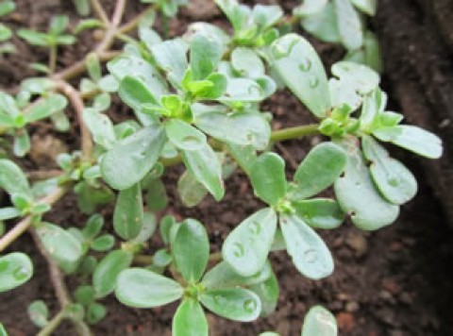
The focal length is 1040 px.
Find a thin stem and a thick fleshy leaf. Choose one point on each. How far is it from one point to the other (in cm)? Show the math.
Thin stem: pixel (79, 114), depth ~ 28.7 cm
Thick fleshy leaf: pixel (361, 193), depth ~ 23.9 cm
Offset in the image plane ~ 7.5 cm
Depth offset = 28.7 - 23.9 = 4.8 cm
Straight-line distance = sqrt(offset in the image plane**2 + depth offset**2) = sqrt(7.5**2 + 4.8**2) = 8.9 cm
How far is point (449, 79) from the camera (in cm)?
28.7
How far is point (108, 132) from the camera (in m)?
0.26
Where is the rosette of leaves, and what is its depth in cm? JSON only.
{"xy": [356, 134], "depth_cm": 24.6}
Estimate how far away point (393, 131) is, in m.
0.24
